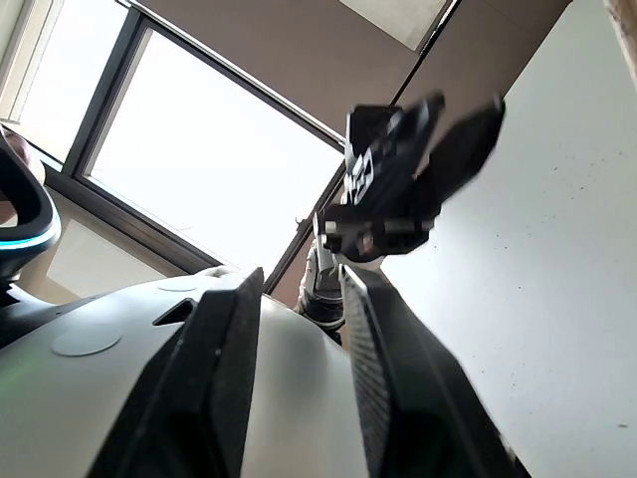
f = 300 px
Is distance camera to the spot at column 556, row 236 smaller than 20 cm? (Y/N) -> N.
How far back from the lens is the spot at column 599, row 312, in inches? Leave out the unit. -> 10.0
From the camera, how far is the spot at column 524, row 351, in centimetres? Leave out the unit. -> 30.1
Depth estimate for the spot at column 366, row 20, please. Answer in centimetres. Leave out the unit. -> 123.6
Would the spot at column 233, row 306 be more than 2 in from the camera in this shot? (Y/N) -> Y.
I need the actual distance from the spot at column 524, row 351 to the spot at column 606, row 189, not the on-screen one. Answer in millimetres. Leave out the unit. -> 193
